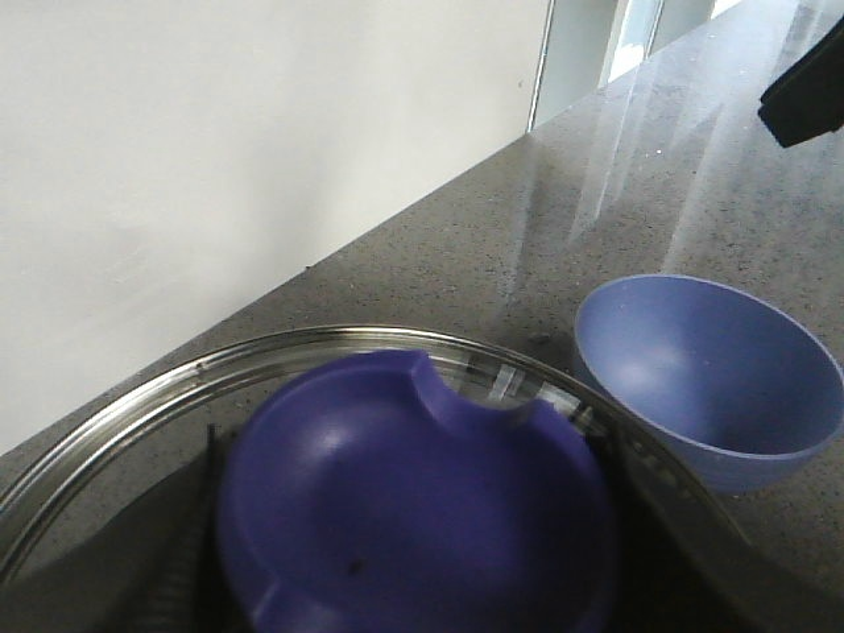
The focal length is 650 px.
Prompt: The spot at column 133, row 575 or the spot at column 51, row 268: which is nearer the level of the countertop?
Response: spot at column 51, row 268

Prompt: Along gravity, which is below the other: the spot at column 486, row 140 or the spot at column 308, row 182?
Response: spot at column 486, row 140

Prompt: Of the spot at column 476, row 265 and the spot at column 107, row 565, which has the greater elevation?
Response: spot at column 107, row 565

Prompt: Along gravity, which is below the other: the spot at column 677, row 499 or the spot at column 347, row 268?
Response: spot at column 347, row 268

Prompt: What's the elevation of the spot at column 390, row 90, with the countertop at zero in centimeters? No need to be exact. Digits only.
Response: 12

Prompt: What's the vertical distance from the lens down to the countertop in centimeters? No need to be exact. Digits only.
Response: 31

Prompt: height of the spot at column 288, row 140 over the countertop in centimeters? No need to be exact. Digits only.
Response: 12

